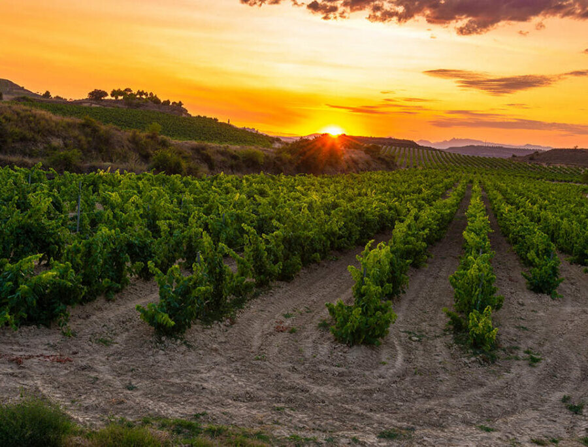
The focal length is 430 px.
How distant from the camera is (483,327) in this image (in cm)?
880

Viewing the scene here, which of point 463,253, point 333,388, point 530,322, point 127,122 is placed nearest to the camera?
point 333,388

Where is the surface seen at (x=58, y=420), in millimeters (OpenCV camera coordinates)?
(-2691, 2251, 4887)

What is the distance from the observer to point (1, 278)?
7.80 meters

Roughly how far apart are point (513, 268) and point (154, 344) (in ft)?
44.7

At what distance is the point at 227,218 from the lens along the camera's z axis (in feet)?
46.6

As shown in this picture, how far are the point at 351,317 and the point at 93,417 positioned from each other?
4830 millimetres

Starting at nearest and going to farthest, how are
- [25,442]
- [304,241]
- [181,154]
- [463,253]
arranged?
[25,442]
[304,241]
[463,253]
[181,154]

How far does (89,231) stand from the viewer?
11875 mm

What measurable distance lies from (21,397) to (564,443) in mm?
7450

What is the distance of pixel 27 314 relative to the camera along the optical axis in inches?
317

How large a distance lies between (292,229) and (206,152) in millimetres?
34448

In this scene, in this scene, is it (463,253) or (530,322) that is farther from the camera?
(463,253)

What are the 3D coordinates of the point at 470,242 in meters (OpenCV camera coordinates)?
(5.49, 0.58, 13.33)

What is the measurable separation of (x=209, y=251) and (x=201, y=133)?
71699 millimetres

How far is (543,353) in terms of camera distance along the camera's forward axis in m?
9.09

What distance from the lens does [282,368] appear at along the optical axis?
304 inches

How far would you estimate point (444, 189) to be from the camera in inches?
1668

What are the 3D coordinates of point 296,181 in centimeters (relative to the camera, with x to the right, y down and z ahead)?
(22, -315, 3197)

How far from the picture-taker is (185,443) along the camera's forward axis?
514 centimetres

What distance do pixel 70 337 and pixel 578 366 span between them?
32.3ft

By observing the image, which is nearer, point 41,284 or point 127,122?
point 41,284

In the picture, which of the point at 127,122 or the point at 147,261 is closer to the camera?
the point at 147,261
